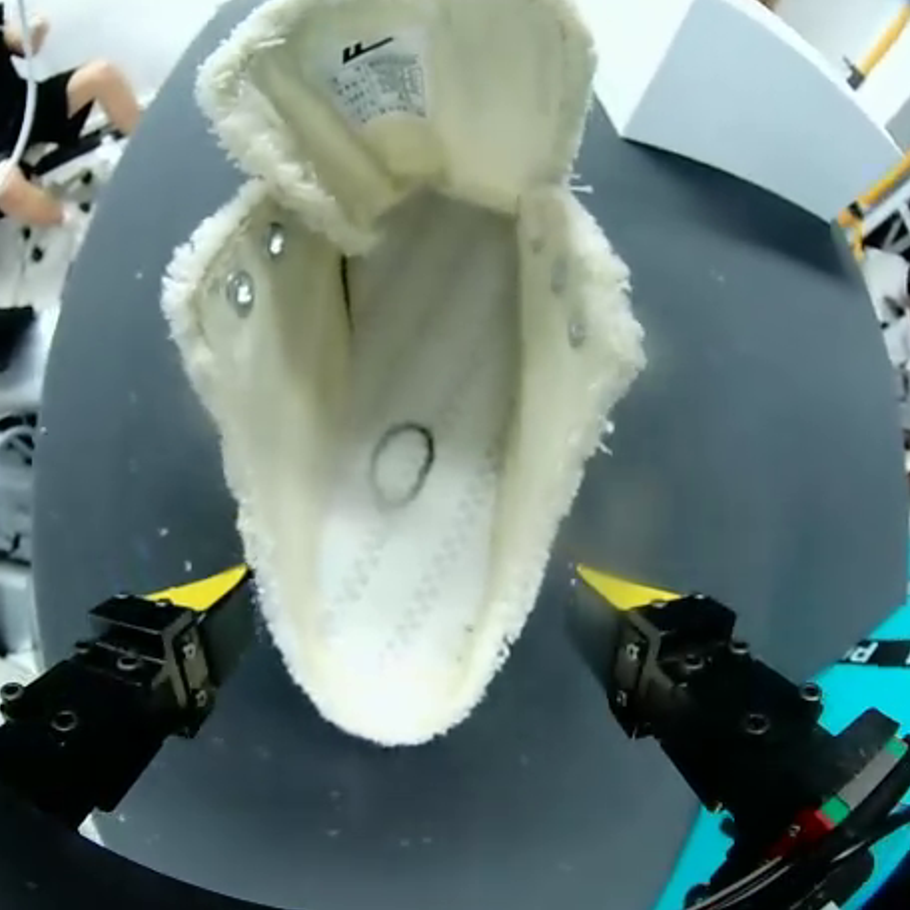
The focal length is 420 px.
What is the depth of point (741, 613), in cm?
15.5
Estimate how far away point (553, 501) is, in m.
0.09
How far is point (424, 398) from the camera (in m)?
0.16
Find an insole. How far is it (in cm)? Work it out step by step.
Location: (404, 565)
Edge pixels: (338, 449), (499, 465)
Apparent span = sqrt((499 - 338)**2 + (465 - 449)**2) = 162 px
Actual span ~ 6.0 cm
Depth = focal length * actual span / apparent span = 420 * 6.0 / 162 = 15.6 cm
